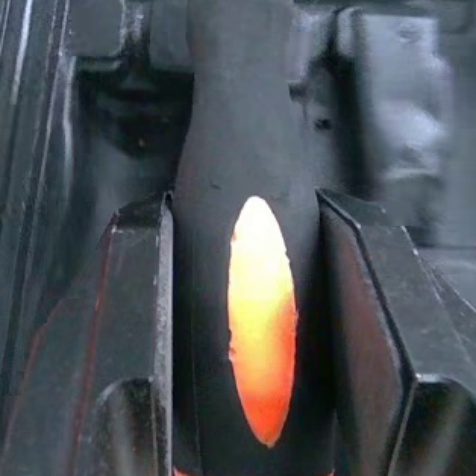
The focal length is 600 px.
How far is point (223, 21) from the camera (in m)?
0.10
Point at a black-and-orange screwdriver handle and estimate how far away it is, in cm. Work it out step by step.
Position in the image: (250, 390)
Opposite edges: (176, 252), (317, 249)
Size in the image = √((317 - 176)² + (252 - 249)²) = 141 px
Actual size ≈ 1.9 cm
Distance = focal length · actual size / size in the image = 600 · 1.9 / 141 = 8.1 cm
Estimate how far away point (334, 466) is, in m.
0.08
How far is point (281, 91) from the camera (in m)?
0.09
